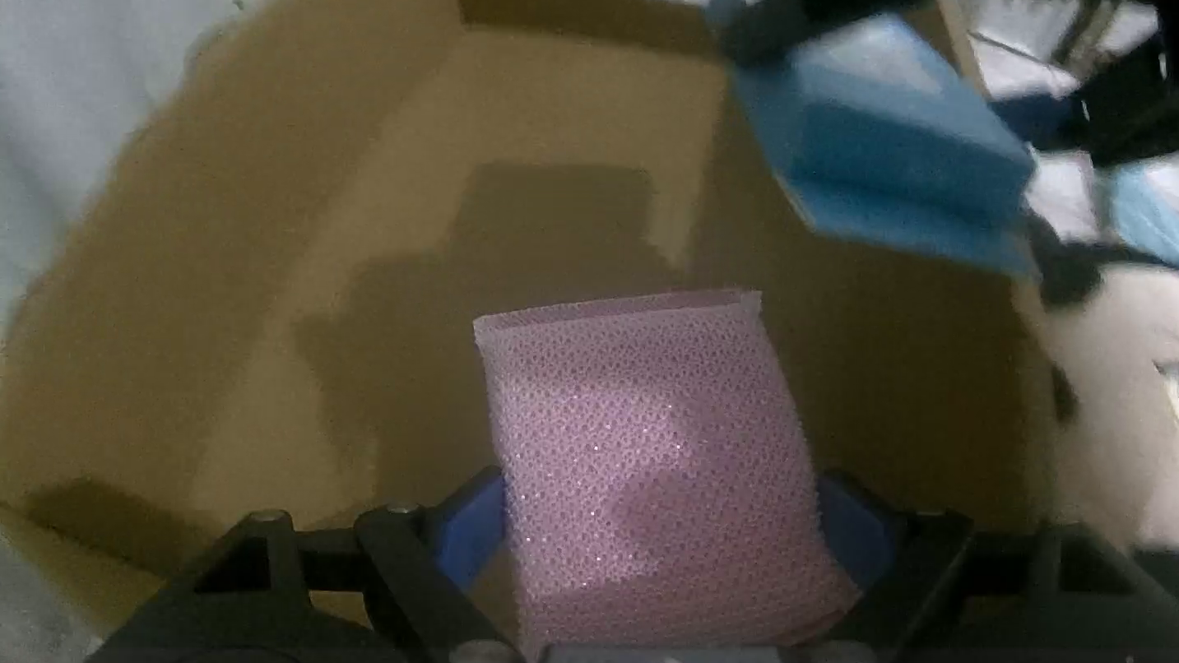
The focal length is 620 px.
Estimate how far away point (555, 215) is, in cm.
27.0
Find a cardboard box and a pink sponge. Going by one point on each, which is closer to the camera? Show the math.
Cardboard box: pixel (450, 127), depth ~ 29.0 cm
Pink sponge: pixel (651, 447), depth ~ 14.2 cm
Compare the depths: 14.2 < 29.0
Answer: pink sponge
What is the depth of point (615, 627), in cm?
12.2
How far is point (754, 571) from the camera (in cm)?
13.0
